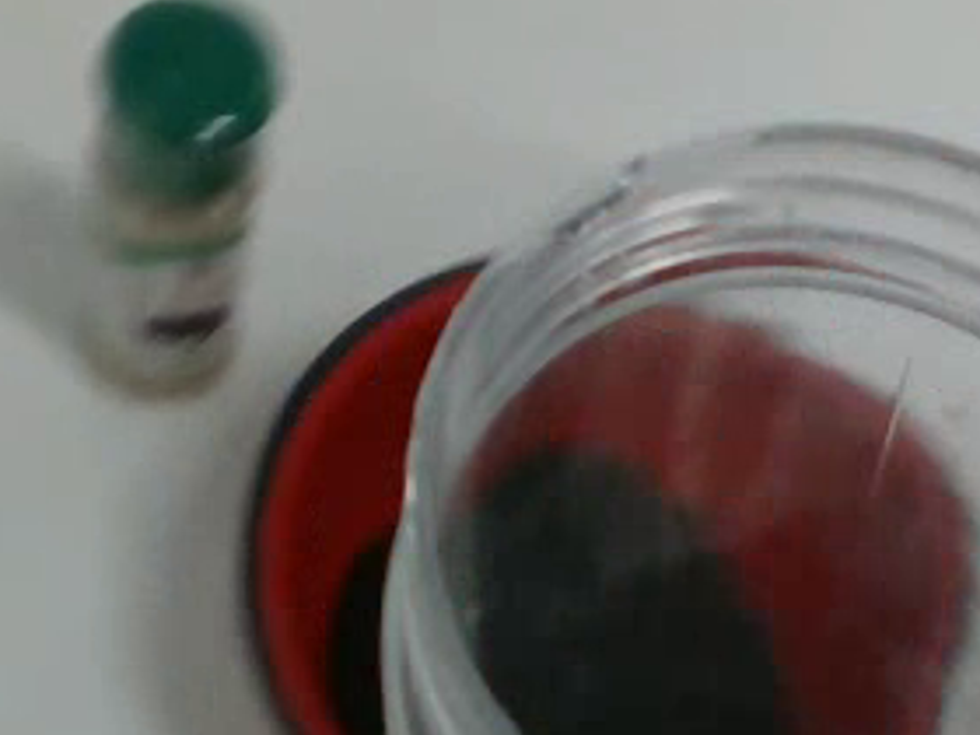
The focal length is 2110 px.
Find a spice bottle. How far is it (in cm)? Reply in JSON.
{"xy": [190, 92], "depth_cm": 42.1}
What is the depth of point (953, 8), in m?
0.589
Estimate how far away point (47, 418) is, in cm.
50.5
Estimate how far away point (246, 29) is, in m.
0.429
